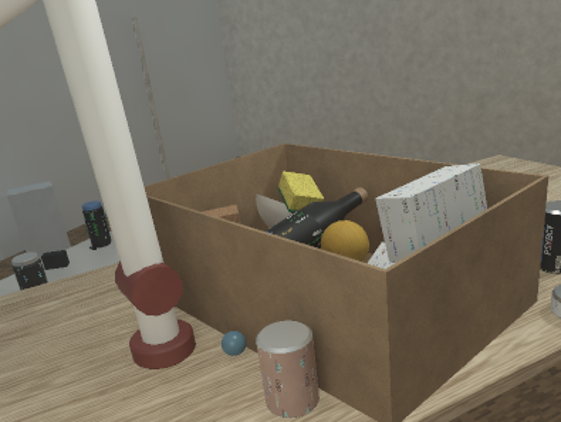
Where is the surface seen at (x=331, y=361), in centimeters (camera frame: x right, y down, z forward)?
(6.8, 20.1, 69.2)

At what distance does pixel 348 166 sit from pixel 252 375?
19.96 inches

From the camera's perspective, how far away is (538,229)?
82.8 cm

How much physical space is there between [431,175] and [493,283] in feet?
0.591

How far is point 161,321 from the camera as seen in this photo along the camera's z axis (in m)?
0.820

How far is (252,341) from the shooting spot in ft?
2.739

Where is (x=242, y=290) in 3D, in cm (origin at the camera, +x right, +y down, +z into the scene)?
(-5.9, 12.3, 80.9)

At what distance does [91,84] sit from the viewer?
69.7cm

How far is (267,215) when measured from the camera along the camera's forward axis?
3.398ft

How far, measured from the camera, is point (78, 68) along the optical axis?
27.12 inches

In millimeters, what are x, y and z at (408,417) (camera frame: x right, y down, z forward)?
(164, 264, 659)

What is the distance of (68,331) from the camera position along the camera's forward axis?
3.184 feet

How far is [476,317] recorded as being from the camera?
74.0cm

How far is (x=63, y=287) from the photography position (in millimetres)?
1158
